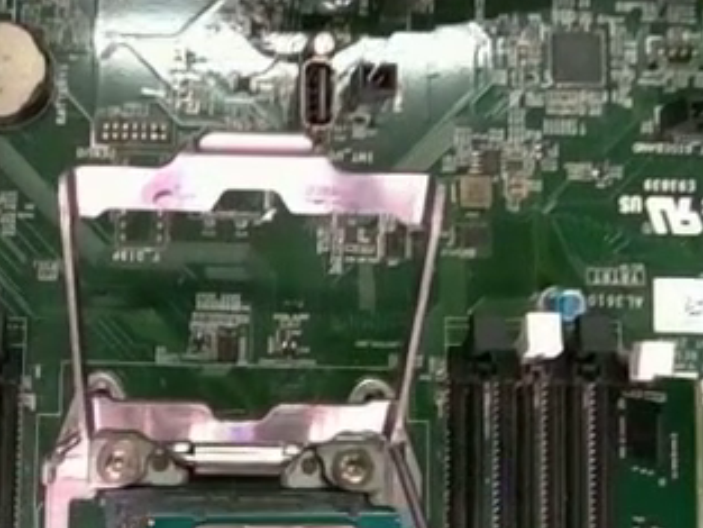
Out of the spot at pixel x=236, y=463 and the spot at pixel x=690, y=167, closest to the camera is the spot at pixel x=236, y=463.
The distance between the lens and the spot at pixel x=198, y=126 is 18.5 cm.
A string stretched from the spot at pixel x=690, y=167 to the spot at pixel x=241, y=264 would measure 9.9 cm.
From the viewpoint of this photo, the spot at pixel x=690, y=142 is 20.3 cm away.
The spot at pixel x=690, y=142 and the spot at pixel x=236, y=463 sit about 11.9 cm from each other.
